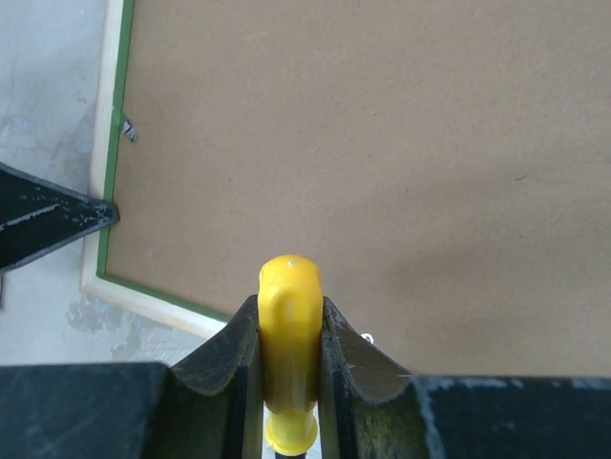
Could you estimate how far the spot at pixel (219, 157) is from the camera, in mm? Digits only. 248
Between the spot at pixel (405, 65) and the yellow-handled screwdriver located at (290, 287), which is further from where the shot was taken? spot at pixel (405, 65)
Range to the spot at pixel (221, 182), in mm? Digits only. 248
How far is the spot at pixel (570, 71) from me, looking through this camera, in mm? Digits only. 181
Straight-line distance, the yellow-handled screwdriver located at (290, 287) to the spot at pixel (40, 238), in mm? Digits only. 213
